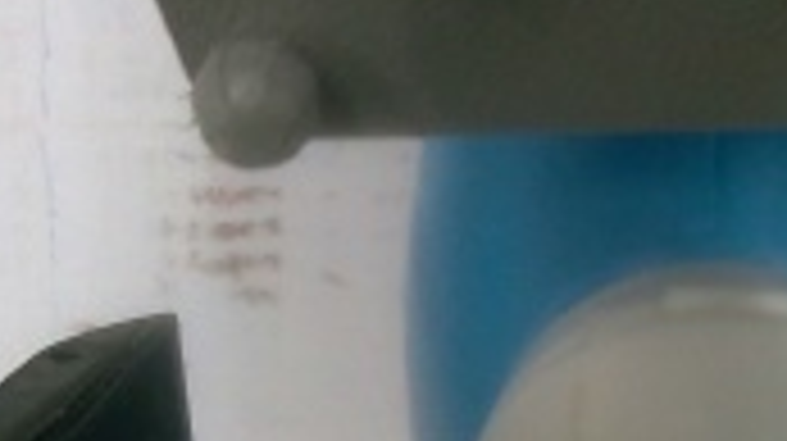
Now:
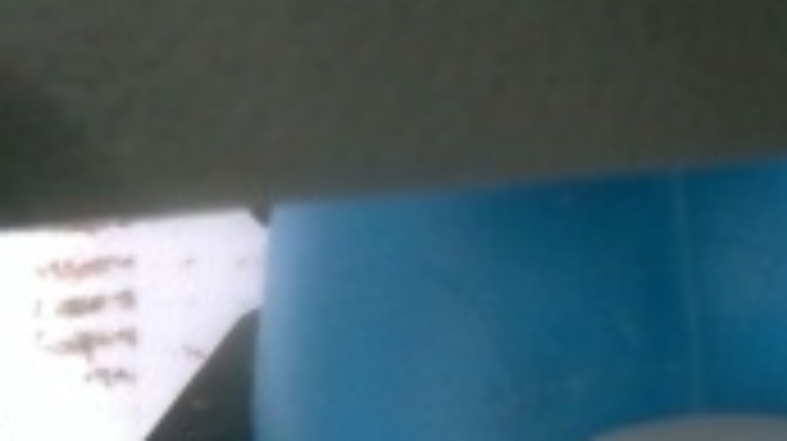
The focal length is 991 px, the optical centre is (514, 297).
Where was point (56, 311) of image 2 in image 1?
[210, 233]
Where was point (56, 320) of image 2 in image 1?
[210, 242]
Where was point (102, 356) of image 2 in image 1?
[249, 277]
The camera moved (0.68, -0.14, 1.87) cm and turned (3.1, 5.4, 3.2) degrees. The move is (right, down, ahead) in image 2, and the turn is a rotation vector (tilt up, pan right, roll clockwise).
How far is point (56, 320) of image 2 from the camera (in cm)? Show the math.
In image 1: (210, 242)
Lens distortion: small
Corrected for the turn = (210, 242) rotated by (-3.1, -5.4, -3.2) degrees = (104, 315)
Disparity in x = 104 - 56 = 48 px
Pixels from centre = 104 - 514 = -410 px
Depth = (focal length · move right - pixels from centre · move ahead) / disparity = (991 · 0.68 - (-410) · 1.87) / 48 = (673.88 - (-766.7)) / 48 = 1440.58 / 48 = 30.0 cm
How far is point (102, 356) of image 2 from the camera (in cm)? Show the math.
In image 1: (249, 277)
Lens distortion: small
Corrected for the turn = (249, 277) rotated by (-3.1, -5.4, -3.2) degrees = (147, 349)
Disparity in x = 147 - 102 = 45 px
Pixels from centre = 147 - 514 = -367 px
Depth = (focal length · move right - pixels from centre · move ahead) / disparity = (991 · 0.68 - (-367) · 1.87) / 45 = (673.88 - (-686.29)) / 45 = 1360.17 / 45 = 30.2 cm
